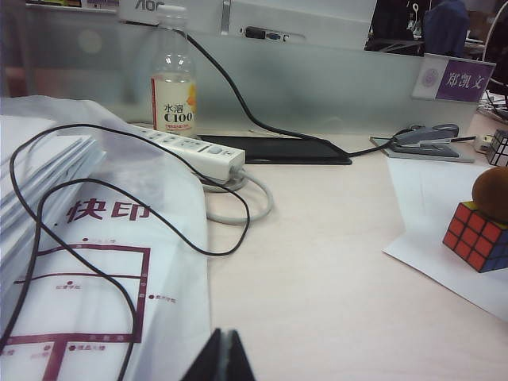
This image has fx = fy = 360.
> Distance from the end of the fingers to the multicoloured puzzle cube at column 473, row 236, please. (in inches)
15.2
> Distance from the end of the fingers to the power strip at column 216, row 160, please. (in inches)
14.6
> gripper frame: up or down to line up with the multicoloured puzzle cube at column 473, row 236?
down
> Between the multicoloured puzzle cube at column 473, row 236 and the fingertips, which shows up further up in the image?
the multicoloured puzzle cube at column 473, row 236
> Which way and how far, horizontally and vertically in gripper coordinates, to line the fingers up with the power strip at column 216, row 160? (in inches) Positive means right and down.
-2.0, 4.2
